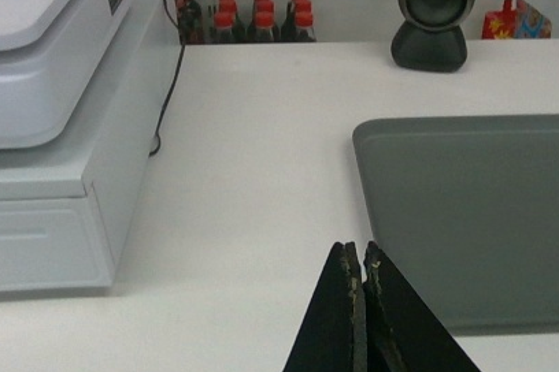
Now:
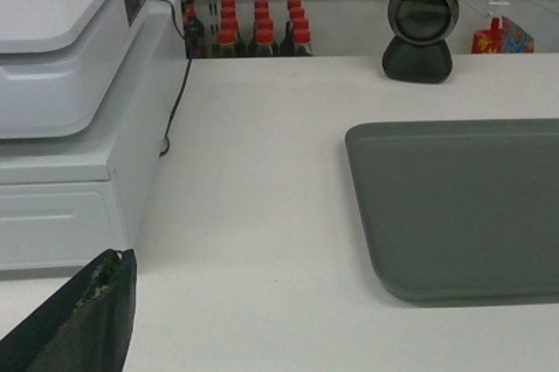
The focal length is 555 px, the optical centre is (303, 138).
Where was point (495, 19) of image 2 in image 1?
[507, 0]
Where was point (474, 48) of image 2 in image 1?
[485, 31]
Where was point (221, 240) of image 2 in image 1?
[216, 254]
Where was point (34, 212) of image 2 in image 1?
[2, 232]
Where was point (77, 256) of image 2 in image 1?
[53, 278]
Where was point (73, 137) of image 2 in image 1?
[43, 147]
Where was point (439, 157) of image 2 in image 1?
[455, 158]
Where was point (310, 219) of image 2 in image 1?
[314, 230]
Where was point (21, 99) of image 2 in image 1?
out of view
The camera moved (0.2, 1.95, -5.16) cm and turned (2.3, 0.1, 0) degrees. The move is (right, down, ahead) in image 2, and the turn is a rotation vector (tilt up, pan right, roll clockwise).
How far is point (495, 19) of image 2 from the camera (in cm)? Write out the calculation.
Same point in image 1: (507, 0)
Lens distortion: small
Corrected for the turn = (507, 0) rotated by (-2.3, -0.1, 0) degrees = (504, 24)
Shift in x = 504 - 495 = 9 px, too small to triangulate
Depth by eye ≈ 123.8 cm
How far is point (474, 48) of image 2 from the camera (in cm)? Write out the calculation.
Same point in image 1: (485, 31)
Lens distortion: small
Corrected for the turn = (485, 31) rotated by (-2.3, -0.1, 0) degrees = (483, 54)
Shift in x = 483 - 474 = 9 px, too small to triangulate
Depth by eye ≈ 126.9 cm
